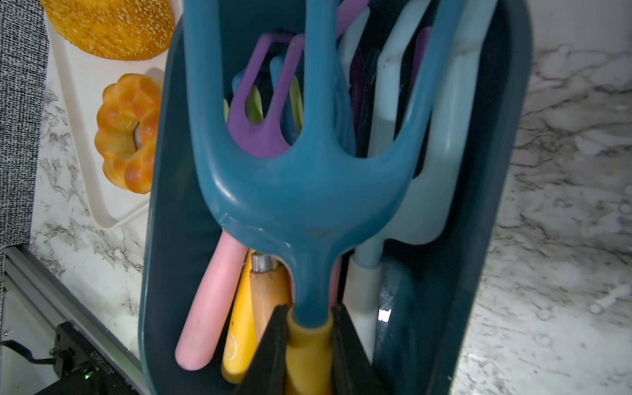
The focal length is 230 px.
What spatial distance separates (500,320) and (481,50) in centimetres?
13.3

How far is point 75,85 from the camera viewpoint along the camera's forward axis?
0.270 meters

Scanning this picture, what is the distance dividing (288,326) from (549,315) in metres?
0.145

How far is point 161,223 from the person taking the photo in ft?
0.419

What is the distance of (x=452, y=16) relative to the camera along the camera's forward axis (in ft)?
0.242

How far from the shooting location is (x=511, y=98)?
0.229ft

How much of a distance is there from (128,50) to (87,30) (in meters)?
0.035

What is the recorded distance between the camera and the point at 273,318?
71mm

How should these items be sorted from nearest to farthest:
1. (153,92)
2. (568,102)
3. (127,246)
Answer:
(568,102), (153,92), (127,246)

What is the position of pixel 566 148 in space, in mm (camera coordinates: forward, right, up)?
(121, 129, 24)

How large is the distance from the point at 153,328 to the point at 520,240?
22.2 centimetres

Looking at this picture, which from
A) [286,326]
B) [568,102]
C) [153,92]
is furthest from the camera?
[153,92]

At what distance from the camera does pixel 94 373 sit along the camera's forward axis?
0.863ft

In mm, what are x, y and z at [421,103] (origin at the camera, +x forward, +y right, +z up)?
(80, 37, 31)

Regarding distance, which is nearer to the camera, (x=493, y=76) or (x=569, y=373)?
(x=493, y=76)

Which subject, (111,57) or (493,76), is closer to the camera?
(493,76)

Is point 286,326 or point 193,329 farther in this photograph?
point 193,329

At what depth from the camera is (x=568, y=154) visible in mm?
121

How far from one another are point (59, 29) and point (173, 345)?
0.296m

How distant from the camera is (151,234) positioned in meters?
0.126

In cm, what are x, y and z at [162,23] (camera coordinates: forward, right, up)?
(18.7, -13.4, 14.1)

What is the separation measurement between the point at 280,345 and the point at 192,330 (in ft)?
0.332

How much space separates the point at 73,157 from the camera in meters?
0.286
